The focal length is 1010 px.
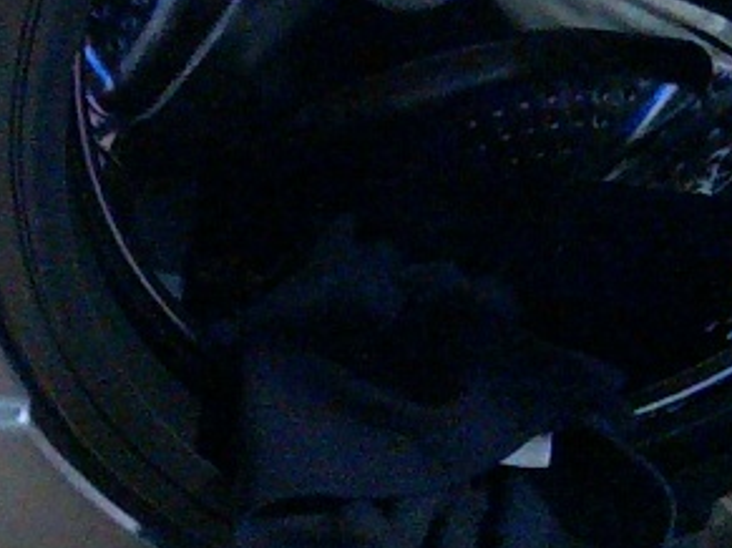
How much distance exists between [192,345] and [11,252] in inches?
5.04

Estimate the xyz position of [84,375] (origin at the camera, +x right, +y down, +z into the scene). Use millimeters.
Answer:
(-96, 34, 331)

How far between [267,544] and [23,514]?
0.092m

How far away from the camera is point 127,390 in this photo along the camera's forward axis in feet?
1.133

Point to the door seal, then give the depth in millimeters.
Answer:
(16, 297), 308 millimeters

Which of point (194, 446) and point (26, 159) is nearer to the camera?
point (26, 159)

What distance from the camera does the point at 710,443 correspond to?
44.5cm

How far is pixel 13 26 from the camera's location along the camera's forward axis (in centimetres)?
26.6

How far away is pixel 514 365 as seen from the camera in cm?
44.7

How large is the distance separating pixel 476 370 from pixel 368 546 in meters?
0.103

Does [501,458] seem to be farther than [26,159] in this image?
Yes

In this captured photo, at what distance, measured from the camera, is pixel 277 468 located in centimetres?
36.5

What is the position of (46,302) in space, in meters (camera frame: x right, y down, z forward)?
(-0.103, 0.009, 0.313)

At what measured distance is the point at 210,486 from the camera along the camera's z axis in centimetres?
36.6

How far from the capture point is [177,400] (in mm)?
374

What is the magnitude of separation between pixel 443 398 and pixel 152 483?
0.125 m

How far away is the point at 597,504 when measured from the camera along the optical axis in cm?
39.8
